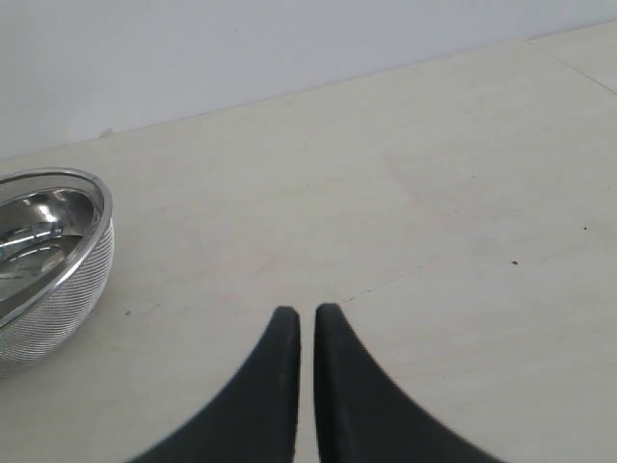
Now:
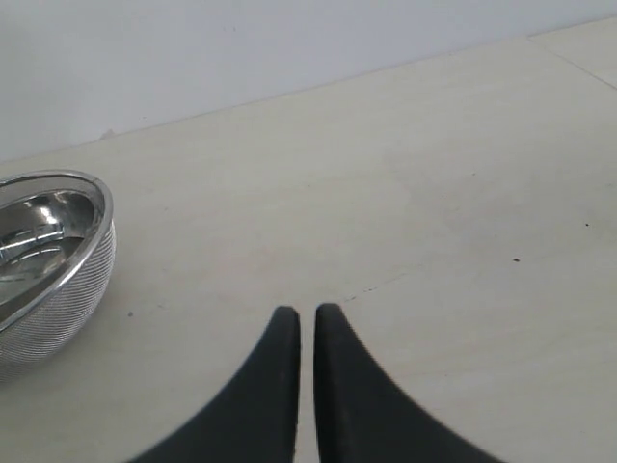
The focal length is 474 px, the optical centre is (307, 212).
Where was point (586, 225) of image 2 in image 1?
[585, 228]
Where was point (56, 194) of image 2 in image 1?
[55, 192]
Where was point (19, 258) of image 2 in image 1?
[18, 256]
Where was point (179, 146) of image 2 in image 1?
[178, 145]
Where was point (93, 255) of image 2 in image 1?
[93, 253]
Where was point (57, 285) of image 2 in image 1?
[56, 283]
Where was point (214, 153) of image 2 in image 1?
[213, 153]
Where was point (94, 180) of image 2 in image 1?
[93, 179]
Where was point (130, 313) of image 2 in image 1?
[128, 313]
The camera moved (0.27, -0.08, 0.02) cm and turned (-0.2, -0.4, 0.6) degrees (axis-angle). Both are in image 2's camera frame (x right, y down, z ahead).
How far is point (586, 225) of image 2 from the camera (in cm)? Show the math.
In image 1: (585, 228)
Lens distortion: small
With the camera's turn undone = (585, 228) rotated by (0.2, 0.4, -0.6) degrees = (590, 223)
Shift in x = 590 - 586 = 4 px, too small to triangulate
Depth by eye ≈ 35.4 cm
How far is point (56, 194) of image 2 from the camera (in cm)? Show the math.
In image 1: (55, 192)
Lens distortion: small
With the camera's turn undone = (55, 192) rotated by (0.2, 0.4, -0.6) degrees = (59, 193)
Shift in x = 59 - 56 = 3 px, too small to triangulate
Depth by eye ≈ 40.6 cm
